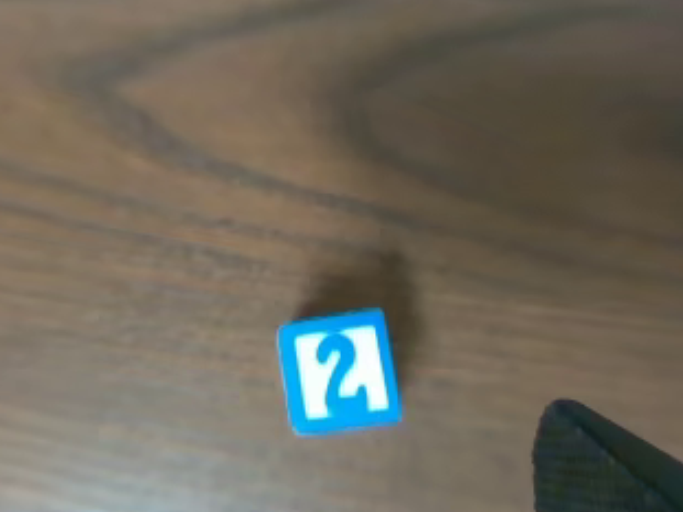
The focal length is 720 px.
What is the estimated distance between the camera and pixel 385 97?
0.787 feet

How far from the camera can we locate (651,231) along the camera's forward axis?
0.767 ft

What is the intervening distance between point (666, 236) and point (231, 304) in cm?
13.5

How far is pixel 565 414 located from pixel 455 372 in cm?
13.4

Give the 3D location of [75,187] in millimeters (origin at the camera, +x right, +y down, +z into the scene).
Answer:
(-92, -23, 236)

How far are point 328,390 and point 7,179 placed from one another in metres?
0.136

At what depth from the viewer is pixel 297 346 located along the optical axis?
19.8 centimetres

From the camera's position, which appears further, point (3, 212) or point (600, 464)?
point (3, 212)

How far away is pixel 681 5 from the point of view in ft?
0.798

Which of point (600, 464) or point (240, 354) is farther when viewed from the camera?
point (240, 354)

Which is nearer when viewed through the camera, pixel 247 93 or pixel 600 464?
pixel 600 464

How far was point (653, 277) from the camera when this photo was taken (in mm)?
232

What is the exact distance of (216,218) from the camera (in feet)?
0.770

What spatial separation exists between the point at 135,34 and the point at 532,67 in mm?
137

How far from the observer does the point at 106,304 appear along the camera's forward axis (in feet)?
0.758

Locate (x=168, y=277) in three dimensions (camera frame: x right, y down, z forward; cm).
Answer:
(-5.8, 0.7, 23.2)

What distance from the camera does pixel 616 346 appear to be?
0.229 metres

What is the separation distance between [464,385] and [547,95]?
9.7 cm

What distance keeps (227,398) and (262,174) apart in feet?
0.241

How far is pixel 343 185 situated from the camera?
23.6 cm

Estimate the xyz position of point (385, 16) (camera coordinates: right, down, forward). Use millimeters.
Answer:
(15, -82, 243)
